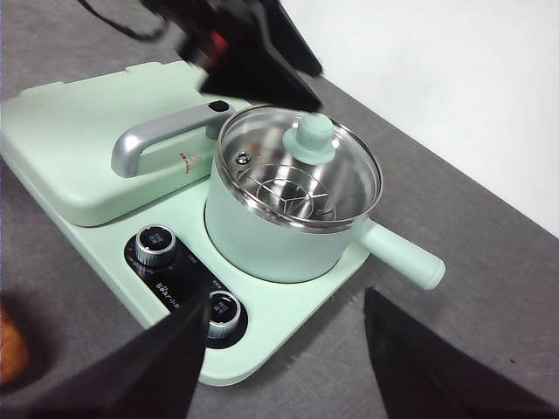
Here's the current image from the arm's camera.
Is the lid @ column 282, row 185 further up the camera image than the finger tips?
yes
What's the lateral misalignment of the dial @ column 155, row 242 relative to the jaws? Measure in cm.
11.3 left
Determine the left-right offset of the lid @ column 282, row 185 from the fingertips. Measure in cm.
0.4 left
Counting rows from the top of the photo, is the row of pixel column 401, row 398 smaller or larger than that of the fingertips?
larger
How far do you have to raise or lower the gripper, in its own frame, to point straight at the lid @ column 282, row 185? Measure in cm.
5.4 down
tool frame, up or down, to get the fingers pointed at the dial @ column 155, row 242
down
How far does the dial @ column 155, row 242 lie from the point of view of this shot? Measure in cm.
33.9
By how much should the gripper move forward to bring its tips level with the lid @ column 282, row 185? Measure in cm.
28.5
